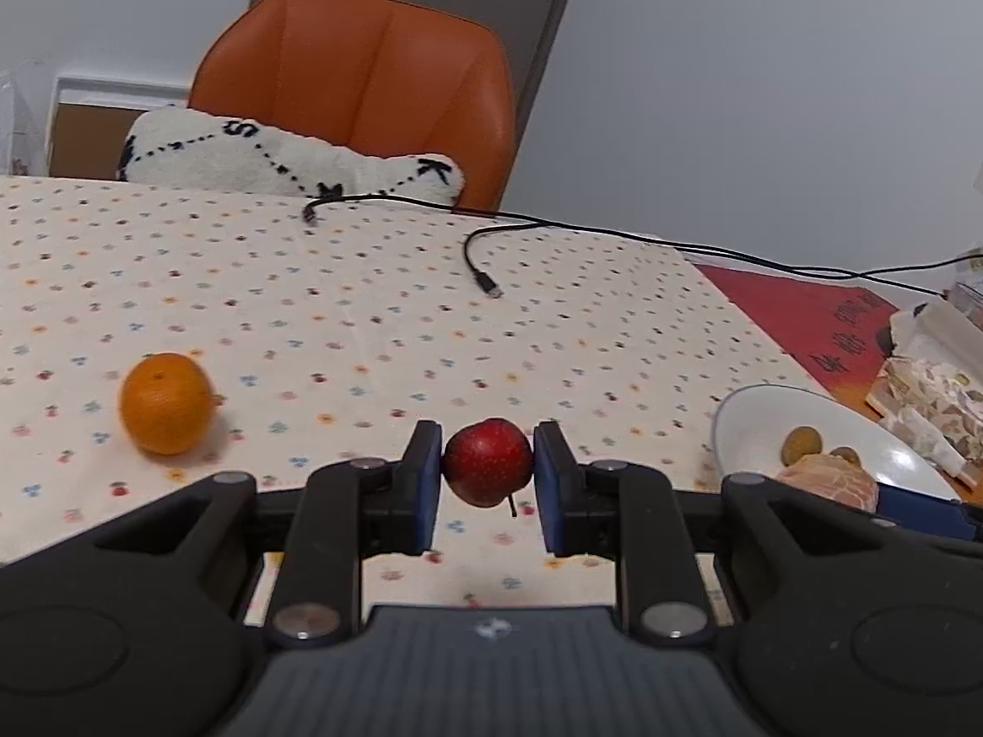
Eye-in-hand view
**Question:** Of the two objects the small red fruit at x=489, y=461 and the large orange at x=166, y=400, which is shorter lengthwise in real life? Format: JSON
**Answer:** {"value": "small red fruit"}

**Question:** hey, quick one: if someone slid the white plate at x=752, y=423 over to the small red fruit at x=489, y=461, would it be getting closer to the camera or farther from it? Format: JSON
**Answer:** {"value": "closer"}

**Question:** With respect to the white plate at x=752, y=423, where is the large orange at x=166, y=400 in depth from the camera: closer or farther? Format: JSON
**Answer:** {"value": "closer"}

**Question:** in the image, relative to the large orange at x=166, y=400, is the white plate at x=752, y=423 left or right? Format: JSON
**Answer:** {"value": "right"}

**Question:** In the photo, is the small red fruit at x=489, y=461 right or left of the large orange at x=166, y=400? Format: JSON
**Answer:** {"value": "right"}

